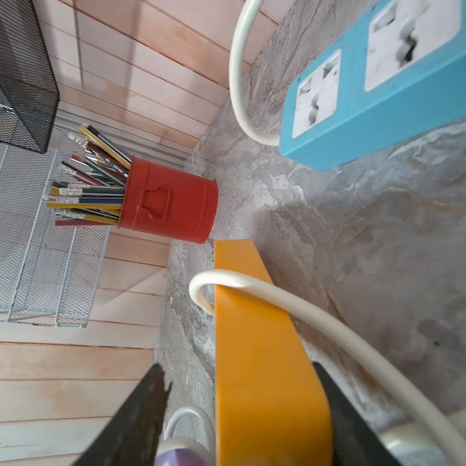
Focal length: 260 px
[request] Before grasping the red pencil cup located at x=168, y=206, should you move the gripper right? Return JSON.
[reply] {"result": false}
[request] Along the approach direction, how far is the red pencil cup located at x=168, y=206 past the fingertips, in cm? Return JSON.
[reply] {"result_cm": 23.6}
